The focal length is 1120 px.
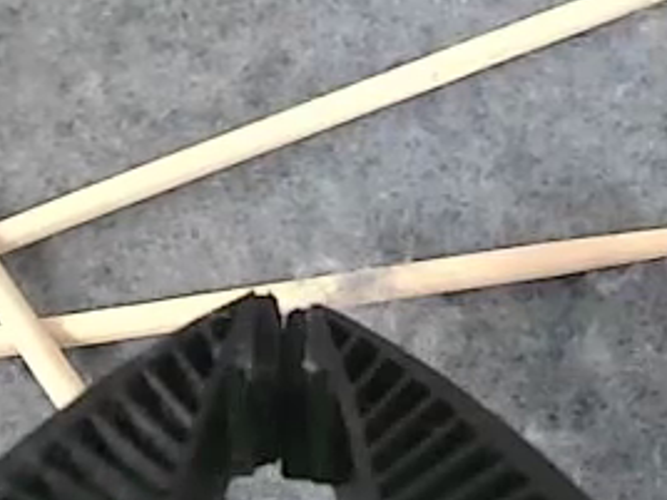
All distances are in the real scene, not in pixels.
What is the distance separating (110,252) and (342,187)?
1.68 inches

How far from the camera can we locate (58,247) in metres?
0.202

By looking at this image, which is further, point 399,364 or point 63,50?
point 63,50

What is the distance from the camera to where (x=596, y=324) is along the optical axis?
0.591 feet

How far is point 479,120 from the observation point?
0.192 metres

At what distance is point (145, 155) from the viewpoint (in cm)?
20.3

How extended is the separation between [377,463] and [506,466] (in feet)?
0.040

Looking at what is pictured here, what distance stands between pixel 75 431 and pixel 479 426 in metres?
0.038

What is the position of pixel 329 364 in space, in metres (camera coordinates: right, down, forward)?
(0.000, 0.012, 0.122)

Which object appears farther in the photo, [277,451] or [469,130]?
[469,130]

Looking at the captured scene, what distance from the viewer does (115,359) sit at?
0.196 m

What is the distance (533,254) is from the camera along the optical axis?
0.598ft

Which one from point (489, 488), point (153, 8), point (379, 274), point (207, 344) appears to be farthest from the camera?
point (153, 8)

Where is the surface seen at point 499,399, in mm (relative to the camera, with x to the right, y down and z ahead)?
(26, 24, 181)

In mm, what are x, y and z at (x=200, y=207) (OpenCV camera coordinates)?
(-23, -8, 199)

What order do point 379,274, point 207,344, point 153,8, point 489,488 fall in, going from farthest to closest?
point 153,8 → point 379,274 → point 207,344 → point 489,488

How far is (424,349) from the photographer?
185 mm

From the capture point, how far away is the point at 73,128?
0.679 feet

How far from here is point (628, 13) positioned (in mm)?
191

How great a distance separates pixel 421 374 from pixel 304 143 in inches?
3.42

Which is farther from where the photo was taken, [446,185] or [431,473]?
[446,185]

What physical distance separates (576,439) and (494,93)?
0.060 metres
